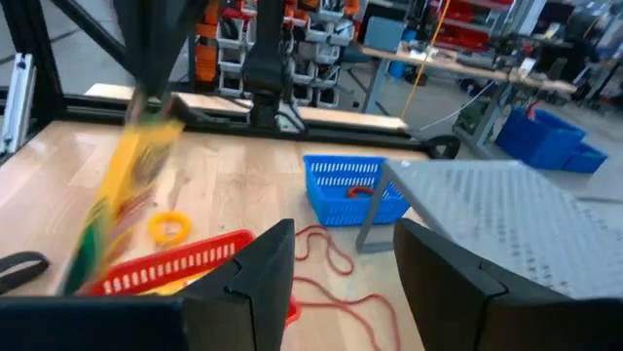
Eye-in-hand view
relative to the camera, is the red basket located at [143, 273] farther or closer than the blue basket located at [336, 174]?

closer

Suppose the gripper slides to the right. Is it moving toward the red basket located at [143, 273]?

no

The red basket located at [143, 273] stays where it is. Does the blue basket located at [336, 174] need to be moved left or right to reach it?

left

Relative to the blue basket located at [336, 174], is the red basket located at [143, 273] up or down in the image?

down

